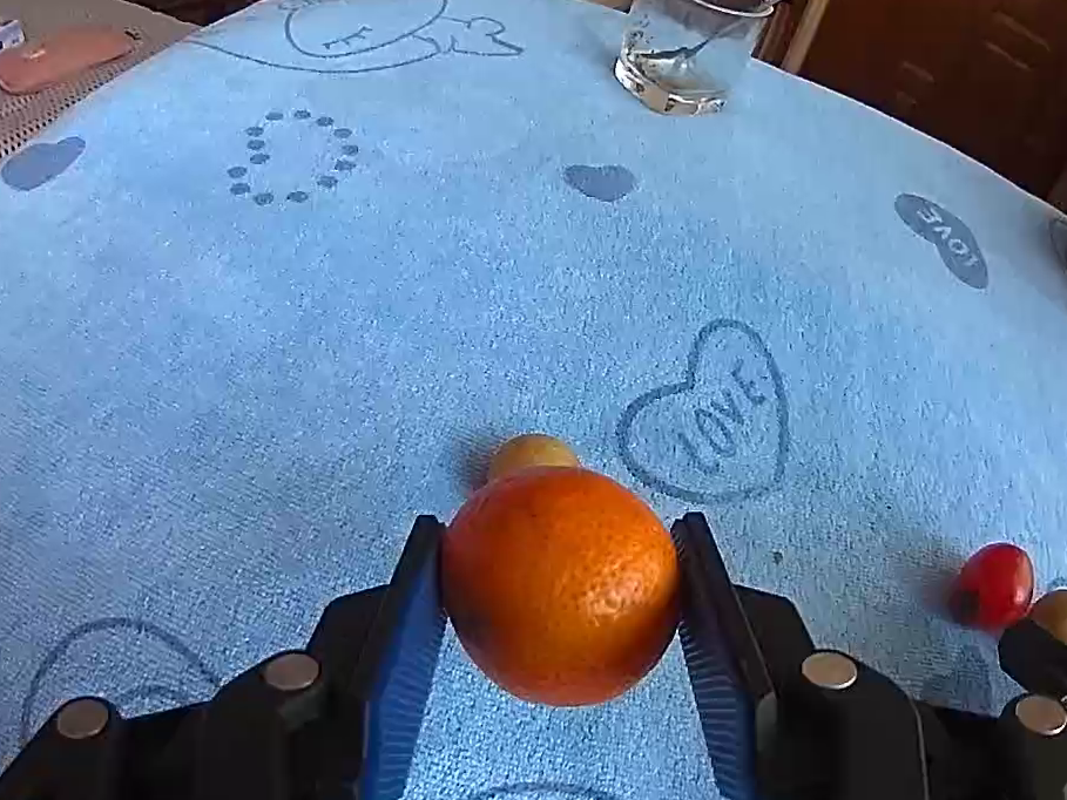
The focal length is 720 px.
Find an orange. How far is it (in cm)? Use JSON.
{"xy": [556, 562], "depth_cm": 9.9}
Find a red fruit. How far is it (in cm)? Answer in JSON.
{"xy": [993, 589], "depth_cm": 19.0}
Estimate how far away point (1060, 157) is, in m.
1.63
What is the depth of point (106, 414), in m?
0.17
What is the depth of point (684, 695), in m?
0.17
